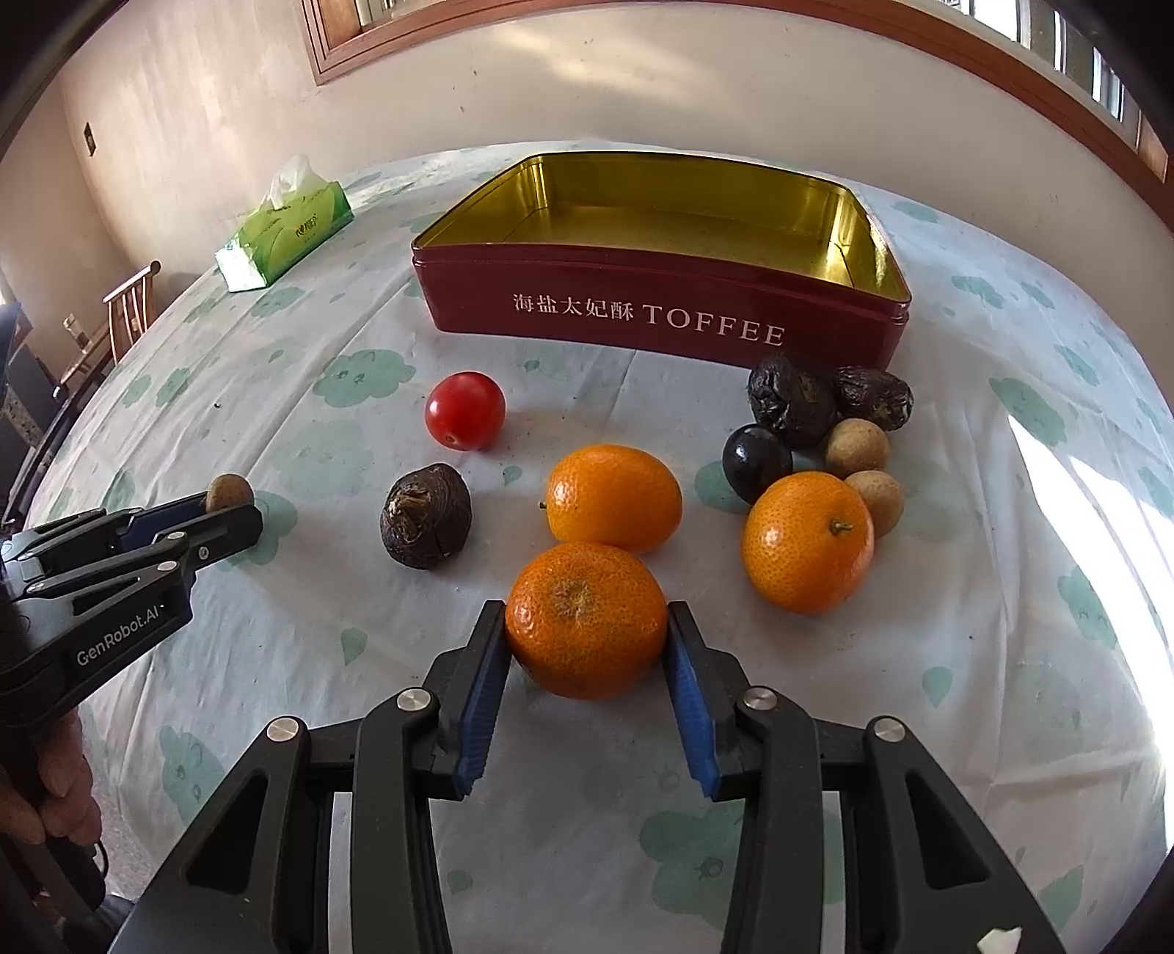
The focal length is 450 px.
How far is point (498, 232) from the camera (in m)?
0.27
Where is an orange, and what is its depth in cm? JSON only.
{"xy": [585, 610], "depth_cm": 10.2}
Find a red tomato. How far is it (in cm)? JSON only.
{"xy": [467, 405], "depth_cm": 15.7}
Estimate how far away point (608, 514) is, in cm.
12.3
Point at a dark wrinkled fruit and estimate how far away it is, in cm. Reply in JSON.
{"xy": [425, 518], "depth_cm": 13.7}
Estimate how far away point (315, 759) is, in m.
0.06
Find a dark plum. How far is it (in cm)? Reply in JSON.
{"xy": [756, 455], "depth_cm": 13.7}
